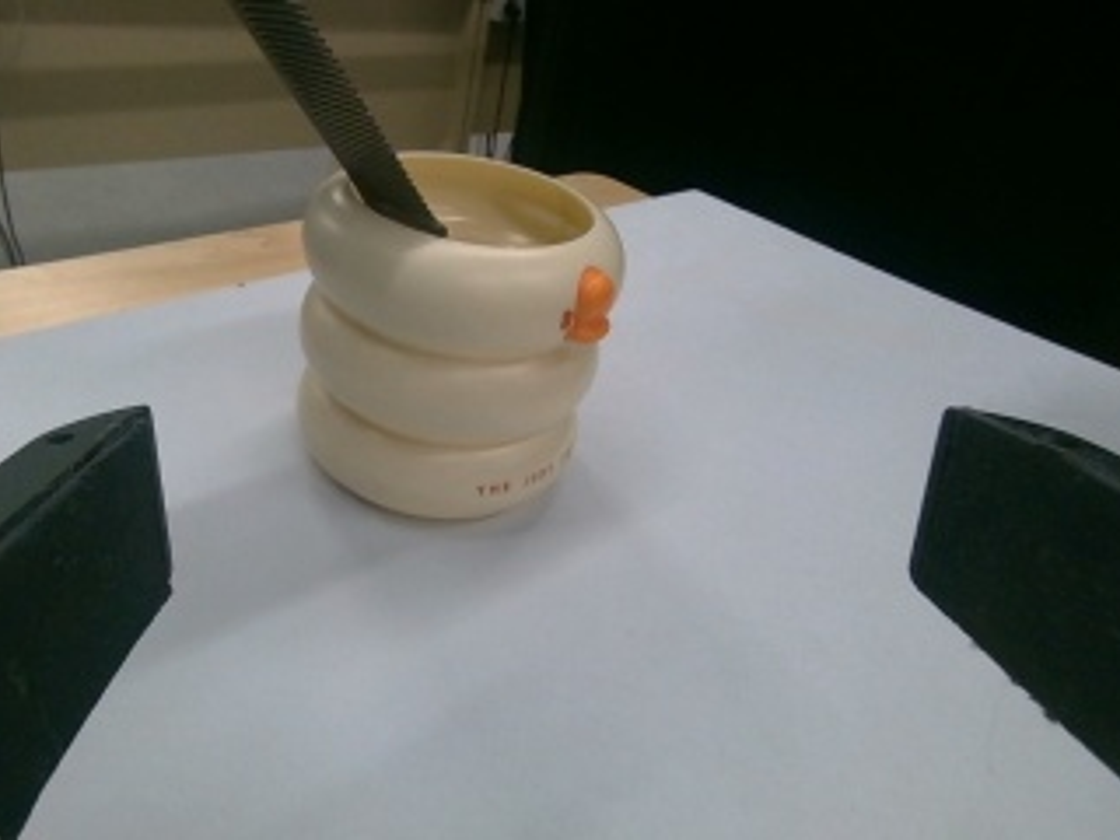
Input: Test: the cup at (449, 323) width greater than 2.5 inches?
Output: Yes.
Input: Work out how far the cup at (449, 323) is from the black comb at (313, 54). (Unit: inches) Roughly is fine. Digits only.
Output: 3
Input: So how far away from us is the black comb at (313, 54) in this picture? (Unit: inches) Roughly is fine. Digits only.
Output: 7
